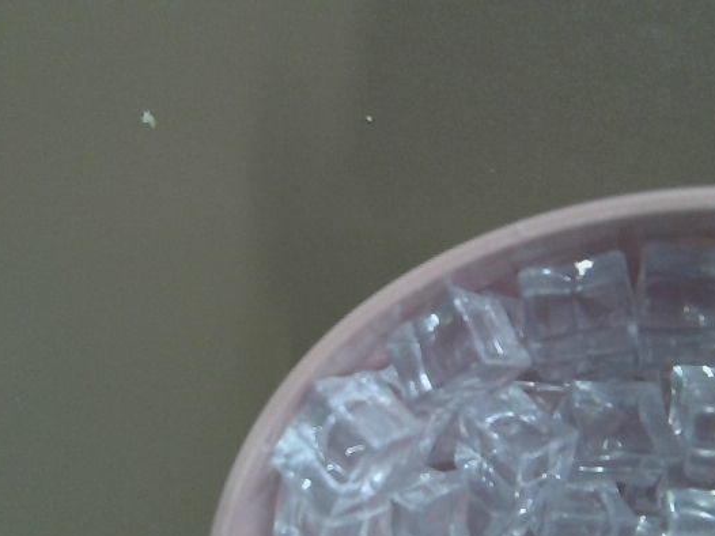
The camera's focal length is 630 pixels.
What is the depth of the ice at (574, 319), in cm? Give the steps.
Physical size ~ 2.5 cm
Edges: (524, 326), (633, 311)
Size in pixels = sqrt((633 - 524)**2 + (326 - 311)**2) = 110 px
Depth = focal length * physical size / size in pixels = 630 * 2.5 / 110 = 14.3 cm
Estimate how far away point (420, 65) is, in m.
0.204
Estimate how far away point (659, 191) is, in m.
0.191
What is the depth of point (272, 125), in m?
0.222
